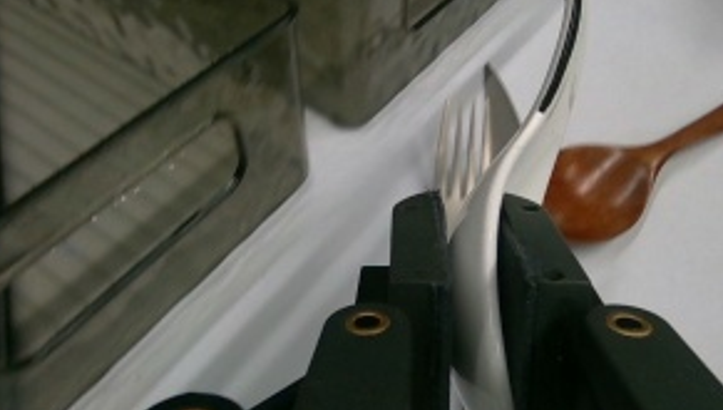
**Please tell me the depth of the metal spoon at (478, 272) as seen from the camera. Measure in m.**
About 0.088 m.

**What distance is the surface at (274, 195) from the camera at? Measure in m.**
Looks like 0.205 m.

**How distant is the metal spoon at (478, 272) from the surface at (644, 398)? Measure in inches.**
About 1.4 in.

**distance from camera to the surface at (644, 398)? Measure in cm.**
I'd say 5.4 cm.

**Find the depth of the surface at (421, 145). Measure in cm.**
The surface at (421, 145) sits about 23.3 cm away.

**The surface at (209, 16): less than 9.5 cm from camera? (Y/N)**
N

